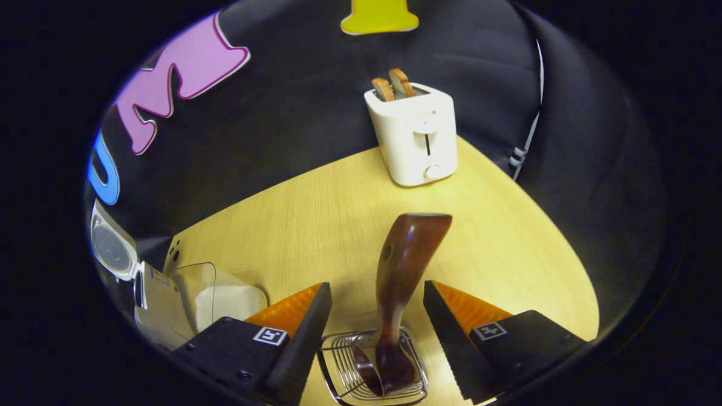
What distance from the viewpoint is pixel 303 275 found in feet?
0.921

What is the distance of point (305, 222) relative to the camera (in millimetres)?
365

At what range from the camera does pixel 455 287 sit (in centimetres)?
19.8

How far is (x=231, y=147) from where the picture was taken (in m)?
0.341

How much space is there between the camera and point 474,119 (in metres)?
0.394

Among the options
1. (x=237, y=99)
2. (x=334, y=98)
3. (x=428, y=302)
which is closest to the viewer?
(x=428, y=302)

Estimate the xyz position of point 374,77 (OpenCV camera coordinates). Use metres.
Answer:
(0.023, -0.290, 0.317)

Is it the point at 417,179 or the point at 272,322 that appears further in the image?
the point at 417,179

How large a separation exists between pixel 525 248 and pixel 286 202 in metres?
0.468

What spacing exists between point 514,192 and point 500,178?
43mm

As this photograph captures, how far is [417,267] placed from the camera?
0.271 feet

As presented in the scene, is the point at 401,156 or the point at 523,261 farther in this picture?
the point at 401,156

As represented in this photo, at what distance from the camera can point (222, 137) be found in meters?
0.309

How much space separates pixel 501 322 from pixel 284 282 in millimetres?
306

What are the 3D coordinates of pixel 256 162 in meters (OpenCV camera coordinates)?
(-0.249, -0.109, 0.405)

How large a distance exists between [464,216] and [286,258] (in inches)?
11.99

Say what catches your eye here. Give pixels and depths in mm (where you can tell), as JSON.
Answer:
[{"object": "cooker", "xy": [144, 283]}, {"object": "wooden spoon", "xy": [401, 283], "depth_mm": 84}, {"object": "toaster", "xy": [413, 132], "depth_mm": 247}, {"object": "wire chopstick holder", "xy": [345, 370]}]

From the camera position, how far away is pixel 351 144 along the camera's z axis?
0.452 meters
